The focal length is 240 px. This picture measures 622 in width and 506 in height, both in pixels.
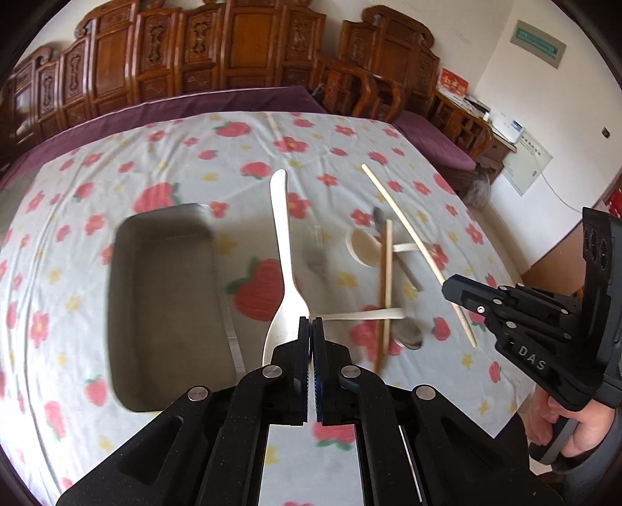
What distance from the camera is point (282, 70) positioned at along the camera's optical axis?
870mm

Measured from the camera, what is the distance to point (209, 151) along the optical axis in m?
0.381

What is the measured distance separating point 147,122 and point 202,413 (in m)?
0.971

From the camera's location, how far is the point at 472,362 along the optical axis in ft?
0.868

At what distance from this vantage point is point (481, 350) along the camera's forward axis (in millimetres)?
277

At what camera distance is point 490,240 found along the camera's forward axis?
1.324 meters

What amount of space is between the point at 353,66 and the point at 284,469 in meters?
1.039

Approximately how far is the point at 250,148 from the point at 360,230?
267mm

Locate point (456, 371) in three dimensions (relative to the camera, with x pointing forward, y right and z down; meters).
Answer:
(0.253, 0.195, 0.142)

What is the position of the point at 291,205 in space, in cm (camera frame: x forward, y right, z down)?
(34.2, -2.8, -8.7)

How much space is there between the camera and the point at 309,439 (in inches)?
7.38

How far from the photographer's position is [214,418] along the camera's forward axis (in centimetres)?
6.2

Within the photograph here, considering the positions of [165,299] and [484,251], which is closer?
[165,299]

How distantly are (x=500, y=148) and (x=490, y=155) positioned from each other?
12.6 centimetres

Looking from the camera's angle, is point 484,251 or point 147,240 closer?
point 147,240

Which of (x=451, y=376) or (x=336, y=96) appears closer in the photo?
(x=451, y=376)

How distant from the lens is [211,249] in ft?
0.900

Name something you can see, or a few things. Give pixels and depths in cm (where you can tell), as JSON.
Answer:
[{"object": "pale spoon", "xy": [282, 241]}, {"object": "grey metal tray", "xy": [167, 304], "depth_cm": 22.7}, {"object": "metal spoon", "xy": [408, 335], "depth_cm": 26.4}]
